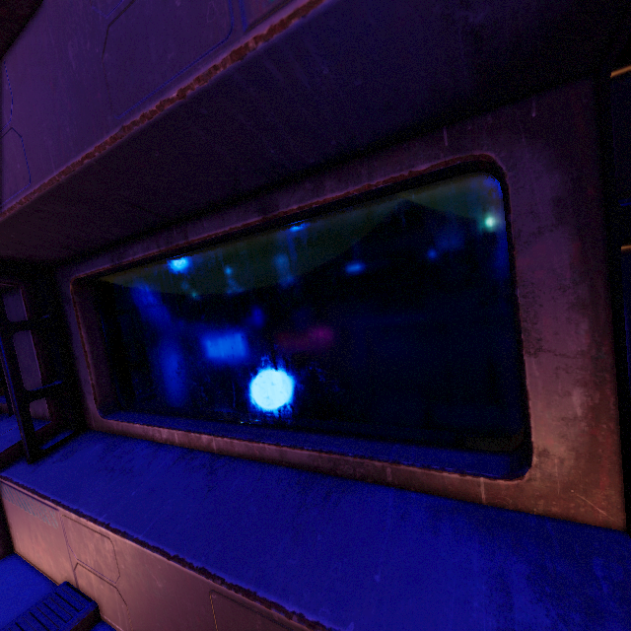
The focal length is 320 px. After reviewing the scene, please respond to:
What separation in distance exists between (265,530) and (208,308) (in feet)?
4.18

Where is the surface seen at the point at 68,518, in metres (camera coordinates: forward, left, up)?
(1.86, 1.45, -1.19)

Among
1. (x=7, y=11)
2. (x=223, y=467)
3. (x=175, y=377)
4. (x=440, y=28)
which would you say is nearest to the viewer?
(x=440, y=28)

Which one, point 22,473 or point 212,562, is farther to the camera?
point 22,473

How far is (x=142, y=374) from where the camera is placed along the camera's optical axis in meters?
2.51

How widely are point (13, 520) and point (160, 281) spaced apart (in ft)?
7.12

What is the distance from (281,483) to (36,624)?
166 cm

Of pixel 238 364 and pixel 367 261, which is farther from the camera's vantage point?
pixel 238 364

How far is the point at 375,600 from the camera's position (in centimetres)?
102

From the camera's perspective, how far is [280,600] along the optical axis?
1.09 m

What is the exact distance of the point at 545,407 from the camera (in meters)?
1.06

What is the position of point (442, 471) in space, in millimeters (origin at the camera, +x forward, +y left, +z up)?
(1264, -507, -626)

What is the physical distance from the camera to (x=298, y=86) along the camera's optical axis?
911 mm

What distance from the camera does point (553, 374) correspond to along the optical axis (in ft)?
3.39

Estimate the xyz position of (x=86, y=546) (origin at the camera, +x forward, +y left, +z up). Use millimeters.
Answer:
(1791, 1301, -1312)

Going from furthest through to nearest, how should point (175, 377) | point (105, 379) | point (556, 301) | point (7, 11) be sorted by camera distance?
point (105, 379) → point (175, 377) → point (7, 11) → point (556, 301)

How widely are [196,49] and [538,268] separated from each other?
121cm

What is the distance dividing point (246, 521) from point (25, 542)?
7.19ft

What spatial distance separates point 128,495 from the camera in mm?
1807

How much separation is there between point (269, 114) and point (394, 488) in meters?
1.52

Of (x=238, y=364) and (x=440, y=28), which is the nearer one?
(x=440, y=28)

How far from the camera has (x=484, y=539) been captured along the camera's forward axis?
1.09 metres

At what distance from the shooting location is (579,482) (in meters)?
1.04
